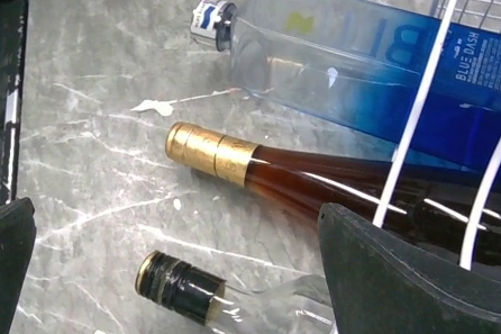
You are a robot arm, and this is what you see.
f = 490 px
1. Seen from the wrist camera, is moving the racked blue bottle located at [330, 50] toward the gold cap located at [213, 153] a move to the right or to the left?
Left.
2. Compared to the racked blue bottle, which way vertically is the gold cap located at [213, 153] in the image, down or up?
Down.
